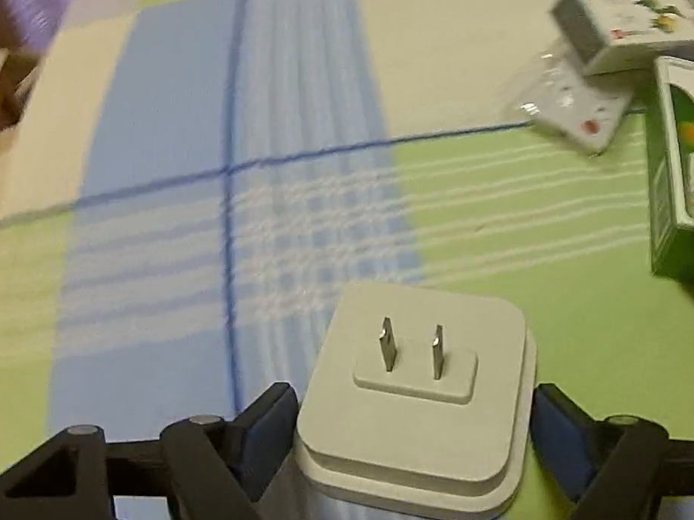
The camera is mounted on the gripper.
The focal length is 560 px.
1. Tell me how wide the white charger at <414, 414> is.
The true width of the white charger at <414, 414> is 0.057 m.
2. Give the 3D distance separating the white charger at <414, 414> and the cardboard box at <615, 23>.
The straight-line distance between the white charger at <414, 414> and the cardboard box at <615, 23> is 0.190 m.
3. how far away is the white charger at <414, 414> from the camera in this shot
The white charger at <414, 414> lies at roughly 0.133 m from the camera.
